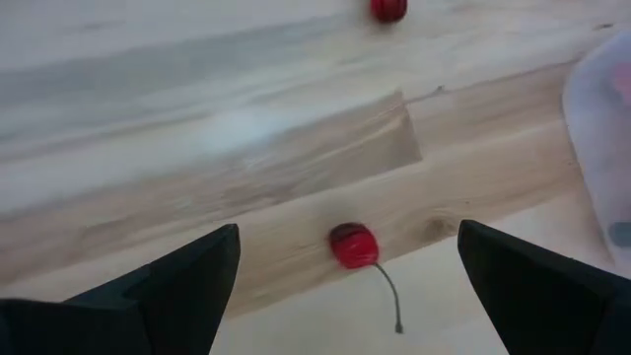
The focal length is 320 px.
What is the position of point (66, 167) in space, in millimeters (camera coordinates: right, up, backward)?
(-107, 6, -134)

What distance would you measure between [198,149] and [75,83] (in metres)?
0.059

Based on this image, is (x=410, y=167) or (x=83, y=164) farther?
(x=410, y=167)

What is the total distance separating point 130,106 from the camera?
14.1 cm

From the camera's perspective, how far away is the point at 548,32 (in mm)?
196

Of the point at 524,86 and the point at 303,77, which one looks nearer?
the point at 303,77

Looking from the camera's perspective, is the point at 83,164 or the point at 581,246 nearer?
the point at 83,164

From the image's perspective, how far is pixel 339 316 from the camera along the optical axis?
154 millimetres

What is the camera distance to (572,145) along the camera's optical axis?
19.2 centimetres

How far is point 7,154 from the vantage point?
13.0 centimetres

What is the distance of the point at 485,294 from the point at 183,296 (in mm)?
82

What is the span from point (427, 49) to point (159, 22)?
138 millimetres

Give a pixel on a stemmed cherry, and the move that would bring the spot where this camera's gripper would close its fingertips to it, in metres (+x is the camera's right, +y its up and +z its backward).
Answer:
[353,245], offset (0.006, -0.010, -0.035)

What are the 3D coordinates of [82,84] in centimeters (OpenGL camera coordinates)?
(-10.3, 4.2, -13.8)

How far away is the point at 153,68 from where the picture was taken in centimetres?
14.4

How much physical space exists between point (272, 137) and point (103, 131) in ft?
0.241

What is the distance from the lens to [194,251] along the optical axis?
8.1 cm

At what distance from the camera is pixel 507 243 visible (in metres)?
0.086
